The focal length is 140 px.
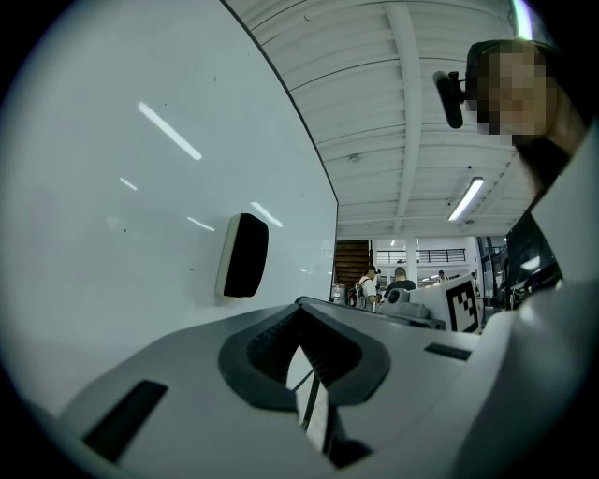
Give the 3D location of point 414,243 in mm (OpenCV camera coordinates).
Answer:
(3317, 156, 3488)

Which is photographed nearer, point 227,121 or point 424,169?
point 227,121

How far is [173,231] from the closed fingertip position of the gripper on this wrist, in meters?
0.149

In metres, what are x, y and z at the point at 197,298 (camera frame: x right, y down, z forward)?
(-0.117, 0.069, 0.132)

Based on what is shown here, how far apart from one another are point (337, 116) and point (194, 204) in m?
1.872

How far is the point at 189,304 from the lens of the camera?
123 millimetres

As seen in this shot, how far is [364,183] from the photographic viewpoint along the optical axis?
2.351m

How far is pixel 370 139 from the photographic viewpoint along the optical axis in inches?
59.95

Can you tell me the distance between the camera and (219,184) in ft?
0.537

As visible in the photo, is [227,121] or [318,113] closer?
[227,121]

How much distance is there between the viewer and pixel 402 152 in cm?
153.5

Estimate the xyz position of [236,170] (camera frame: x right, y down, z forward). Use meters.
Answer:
(-0.095, -0.100, 0.187)

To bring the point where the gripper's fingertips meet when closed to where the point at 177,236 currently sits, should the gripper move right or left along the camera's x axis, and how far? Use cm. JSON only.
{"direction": "left", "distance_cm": 13.4}

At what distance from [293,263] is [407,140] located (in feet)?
7.122

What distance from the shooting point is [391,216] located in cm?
316.2

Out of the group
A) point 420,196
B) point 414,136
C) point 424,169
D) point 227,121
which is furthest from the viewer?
point 420,196

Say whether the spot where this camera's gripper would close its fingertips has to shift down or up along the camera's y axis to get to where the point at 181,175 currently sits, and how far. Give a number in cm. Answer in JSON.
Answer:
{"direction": "up", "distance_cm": 12.1}

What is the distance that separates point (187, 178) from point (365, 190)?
9.464 feet

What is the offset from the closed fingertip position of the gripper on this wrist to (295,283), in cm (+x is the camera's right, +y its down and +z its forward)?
(-2.2, 6.0, 22.9)

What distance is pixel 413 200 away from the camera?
2388 millimetres

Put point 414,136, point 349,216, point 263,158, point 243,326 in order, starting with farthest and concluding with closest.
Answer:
point 349,216
point 414,136
point 263,158
point 243,326

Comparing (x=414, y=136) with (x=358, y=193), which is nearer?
(x=414, y=136)

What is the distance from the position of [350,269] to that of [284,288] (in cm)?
428.6

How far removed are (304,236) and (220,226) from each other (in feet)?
0.844

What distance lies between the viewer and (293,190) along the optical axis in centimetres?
34.4

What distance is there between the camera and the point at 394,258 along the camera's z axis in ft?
12.362

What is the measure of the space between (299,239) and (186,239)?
0.266m
